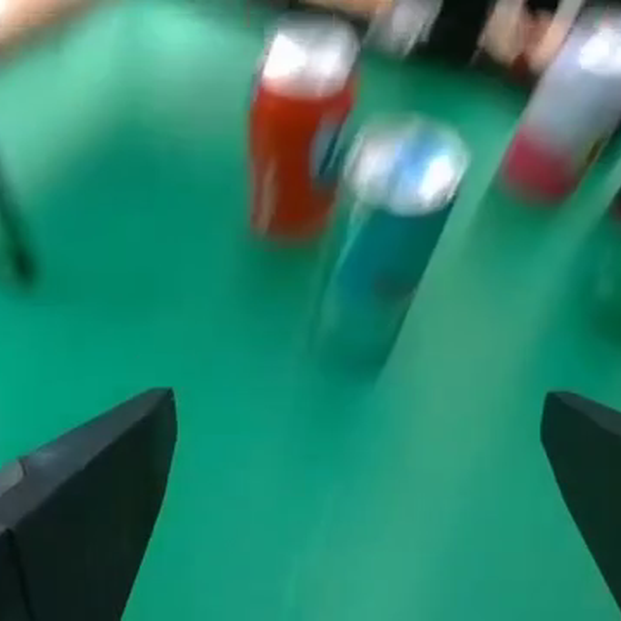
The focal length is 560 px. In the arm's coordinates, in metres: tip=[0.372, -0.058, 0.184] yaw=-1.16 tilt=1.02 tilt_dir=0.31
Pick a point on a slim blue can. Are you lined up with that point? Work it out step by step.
Slim blue can: pixel (378, 242)
Where the gripper would land if lowered vertically: (266, 605)
Error right in the picture ≈ 0.033 m
Error up in the picture ≈ 0.132 m
Picture right, in the arm's axes = (cos(yaw), sin(yaw)) = (cos(-1.16), sin(-1.16)) = (0.399, -0.917)
Picture up, in the arm's axes = (-sin(yaw), cos(yaw)) = (0.917, 0.399)
Move = error right · picture right + error up · picture up = 0.033 · (0.399, -0.917) + 0.132 · (0.917, 0.399) = (0.134, 0.022) m
Target = tip + move = (0.372, -0.058) + (0.134, 0.022) = (0.506, -0.036) m
Distance to move = √(0.134² + 0.022²) = 0.136 m
Lined up (within 0.02 m)? 0.136 ≥ 0.02, so no
